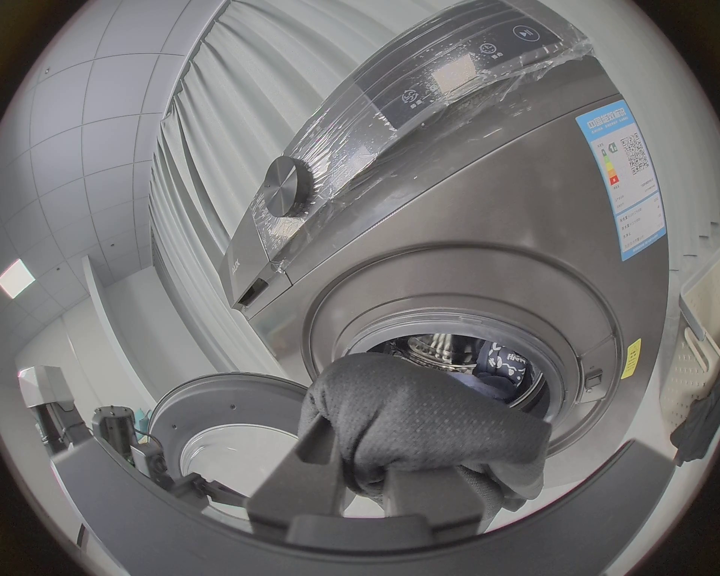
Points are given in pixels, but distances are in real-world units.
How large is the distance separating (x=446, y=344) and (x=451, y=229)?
1.715ft

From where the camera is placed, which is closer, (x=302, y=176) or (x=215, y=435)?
(x=302, y=176)

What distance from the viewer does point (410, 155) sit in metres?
0.12

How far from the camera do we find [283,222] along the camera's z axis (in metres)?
0.19

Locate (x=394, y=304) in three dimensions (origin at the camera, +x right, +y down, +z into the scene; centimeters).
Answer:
(3.4, 1.8, 19.8)

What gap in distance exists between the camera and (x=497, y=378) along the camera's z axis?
358 mm

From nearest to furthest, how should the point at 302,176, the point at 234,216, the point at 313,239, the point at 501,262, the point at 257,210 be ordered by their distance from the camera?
the point at 501,262, the point at 302,176, the point at 313,239, the point at 257,210, the point at 234,216

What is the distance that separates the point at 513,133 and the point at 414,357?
24.46 inches

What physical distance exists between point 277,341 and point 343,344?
148 mm

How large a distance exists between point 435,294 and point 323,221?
123 mm

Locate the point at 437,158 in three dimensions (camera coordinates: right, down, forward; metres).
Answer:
(0.052, -0.088, 0.113)

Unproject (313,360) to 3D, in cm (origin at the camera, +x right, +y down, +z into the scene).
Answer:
(-8.2, 12.6, 32.0)

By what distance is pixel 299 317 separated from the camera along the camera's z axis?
10.51 inches

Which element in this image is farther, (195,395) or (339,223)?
(195,395)

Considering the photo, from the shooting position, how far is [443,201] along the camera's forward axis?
0.414ft

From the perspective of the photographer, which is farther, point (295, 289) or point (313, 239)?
point (295, 289)

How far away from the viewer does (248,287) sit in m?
0.28

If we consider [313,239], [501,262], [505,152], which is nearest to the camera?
[505,152]

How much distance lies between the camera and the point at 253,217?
0.22 meters

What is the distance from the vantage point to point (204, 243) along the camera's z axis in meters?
1.09

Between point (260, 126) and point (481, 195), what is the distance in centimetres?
109.5

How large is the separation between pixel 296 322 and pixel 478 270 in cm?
24.1

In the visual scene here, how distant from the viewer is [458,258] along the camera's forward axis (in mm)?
145
